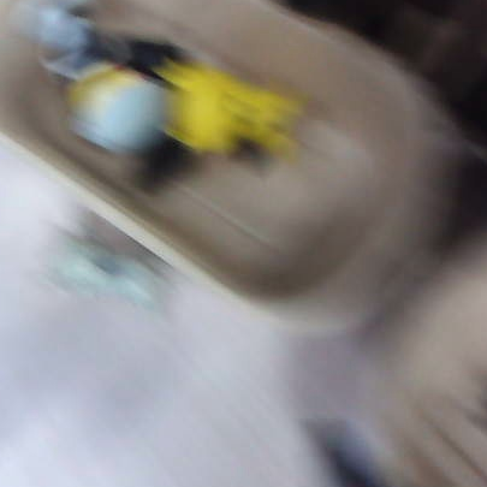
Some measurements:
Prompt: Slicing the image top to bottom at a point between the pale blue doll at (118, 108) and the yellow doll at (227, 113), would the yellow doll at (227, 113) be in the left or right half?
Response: right

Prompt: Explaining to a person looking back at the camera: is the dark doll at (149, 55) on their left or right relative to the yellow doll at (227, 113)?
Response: right

